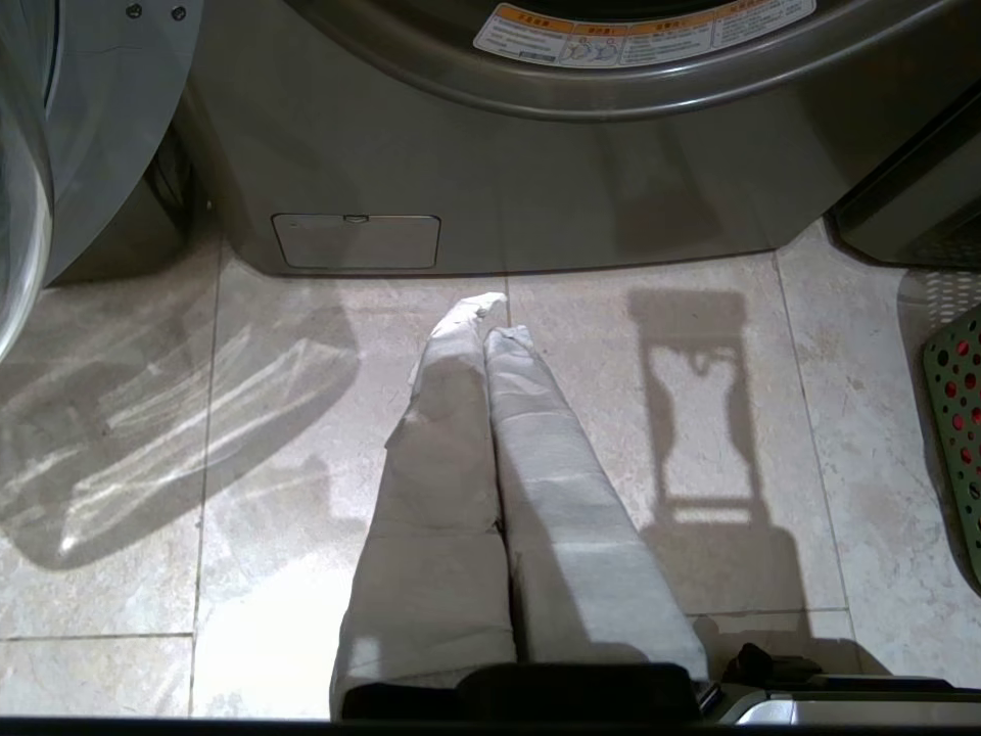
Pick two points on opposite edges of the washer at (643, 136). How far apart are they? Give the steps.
Physical size ≈ 61.9 cm
Opposite edges: (188, 136), (909, 136)
Apparent size = 909 - 188 = 721 px
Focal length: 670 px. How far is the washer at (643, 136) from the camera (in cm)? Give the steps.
Distance = focal length × physical size / apparent size = 670 × 61.9 / 721 = 57.5 cm
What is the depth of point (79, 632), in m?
0.649
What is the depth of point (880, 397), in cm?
74.7
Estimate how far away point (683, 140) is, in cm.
55.2
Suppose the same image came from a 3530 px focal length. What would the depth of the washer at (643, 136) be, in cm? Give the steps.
Distance = focal length × physical size / apparent size = 3530 × 61.9 / 721 = 303.1 cm
